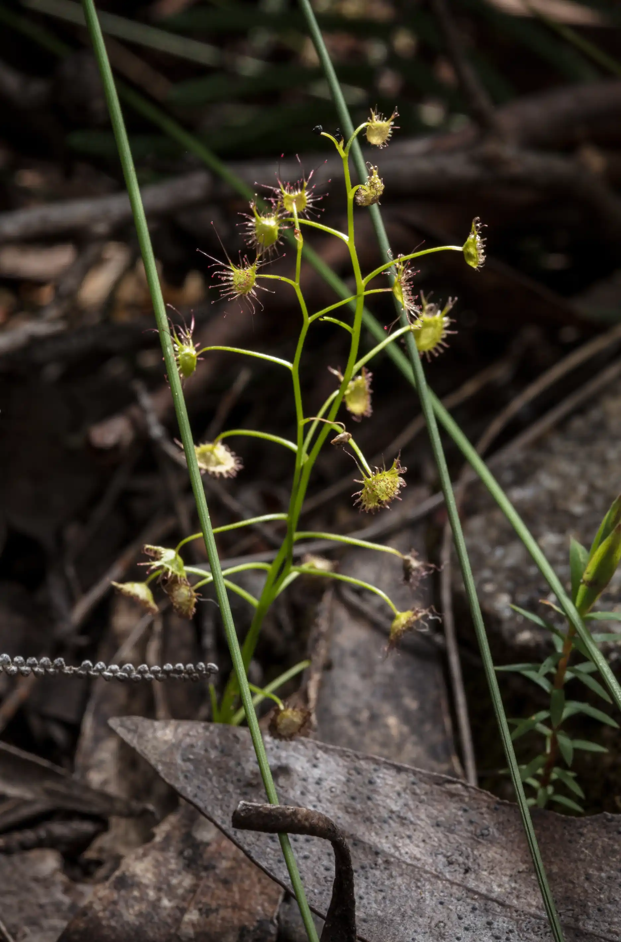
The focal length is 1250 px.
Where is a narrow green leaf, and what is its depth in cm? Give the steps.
Location: (577, 564)
Edges: (574, 601), (577, 540)
Size in the image = sqrt((577 - 574)**2 + (601 - 540)**2) = 61 px
True size ~ 1.1 cm
Distance = focal length * true size / size in the image = 1250 * 1.1 / 61 = 22.5 cm
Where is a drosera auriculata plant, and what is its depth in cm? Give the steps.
Location: (324, 420)
Edges: (231, 722), (372, 114)
Size in the image = sqrt((372 - 231)**2 + (722 - 114)**2) = 624 px
True size ~ 10.6 cm
Distance = focal length * true size / size in the image = 1250 * 10.6 / 624 = 21.2 cm
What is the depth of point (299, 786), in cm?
22.5
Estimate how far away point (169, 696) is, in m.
0.269
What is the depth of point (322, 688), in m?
0.262
